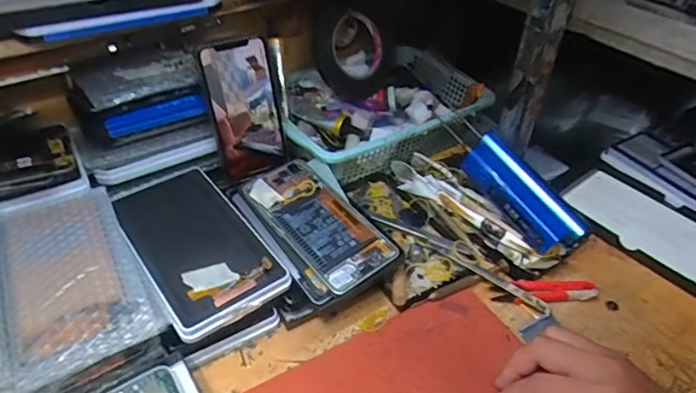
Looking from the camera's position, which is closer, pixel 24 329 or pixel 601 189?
pixel 24 329

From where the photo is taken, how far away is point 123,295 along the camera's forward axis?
35.4cm

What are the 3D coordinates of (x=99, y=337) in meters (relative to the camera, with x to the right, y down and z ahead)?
(-0.167, 0.095, 0.326)

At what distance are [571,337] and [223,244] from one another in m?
0.294

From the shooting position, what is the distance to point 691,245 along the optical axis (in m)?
0.495

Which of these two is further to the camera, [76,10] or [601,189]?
[601,189]

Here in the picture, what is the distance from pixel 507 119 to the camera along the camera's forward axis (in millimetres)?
519

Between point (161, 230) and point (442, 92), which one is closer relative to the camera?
point (161, 230)

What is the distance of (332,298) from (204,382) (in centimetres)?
12.2

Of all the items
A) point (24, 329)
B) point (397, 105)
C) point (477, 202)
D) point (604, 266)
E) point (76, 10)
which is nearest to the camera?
point (24, 329)

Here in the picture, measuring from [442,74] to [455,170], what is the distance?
0.162 m

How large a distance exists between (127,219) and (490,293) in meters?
0.341

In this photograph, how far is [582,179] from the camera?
0.575 m

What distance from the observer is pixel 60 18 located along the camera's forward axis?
1.283ft

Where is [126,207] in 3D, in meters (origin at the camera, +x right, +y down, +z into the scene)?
(-0.201, 0.010, 0.440)

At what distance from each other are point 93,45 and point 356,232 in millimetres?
282

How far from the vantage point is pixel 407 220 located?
1.693 feet

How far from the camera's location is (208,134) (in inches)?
19.90

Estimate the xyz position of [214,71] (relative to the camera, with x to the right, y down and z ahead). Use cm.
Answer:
(-12.7, -11.9, 46.3)

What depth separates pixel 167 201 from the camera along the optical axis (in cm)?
45.9

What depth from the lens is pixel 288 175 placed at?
19.58 inches

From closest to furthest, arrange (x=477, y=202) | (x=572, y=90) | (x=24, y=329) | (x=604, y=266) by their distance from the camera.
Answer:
(x=24, y=329) < (x=604, y=266) < (x=477, y=202) < (x=572, y=90)

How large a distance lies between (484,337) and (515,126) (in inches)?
8.95
